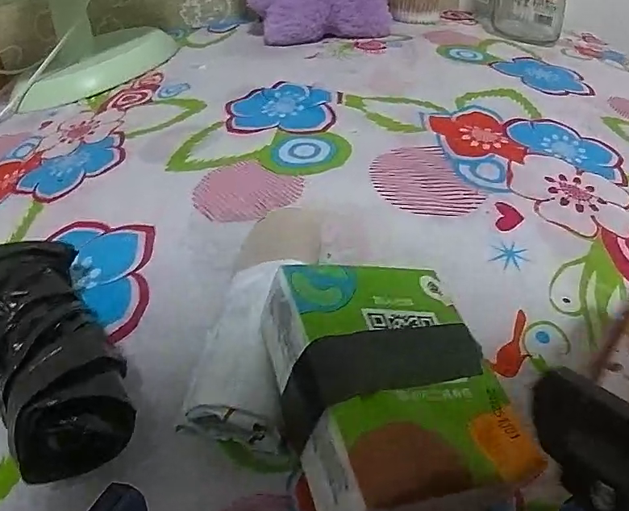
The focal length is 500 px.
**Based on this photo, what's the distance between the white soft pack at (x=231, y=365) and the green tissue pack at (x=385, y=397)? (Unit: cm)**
about 5.2 cm

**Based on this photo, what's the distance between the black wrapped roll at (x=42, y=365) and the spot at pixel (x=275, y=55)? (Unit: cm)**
about 35.5 cm

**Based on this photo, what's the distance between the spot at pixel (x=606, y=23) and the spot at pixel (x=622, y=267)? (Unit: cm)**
about 58.6 cm

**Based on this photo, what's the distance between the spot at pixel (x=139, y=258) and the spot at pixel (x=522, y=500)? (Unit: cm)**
about 17.5 cm

